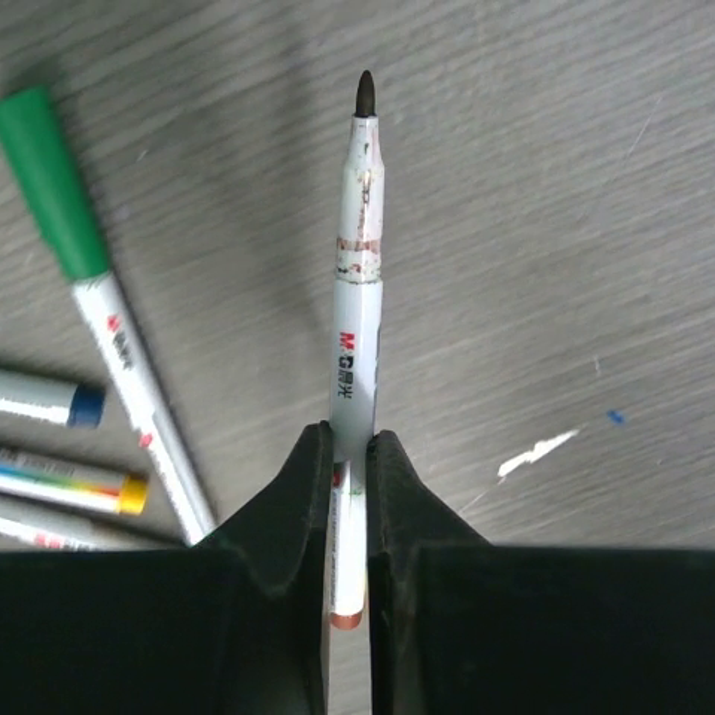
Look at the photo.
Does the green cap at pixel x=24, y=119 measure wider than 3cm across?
no

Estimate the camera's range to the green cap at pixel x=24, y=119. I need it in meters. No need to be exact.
0.13m

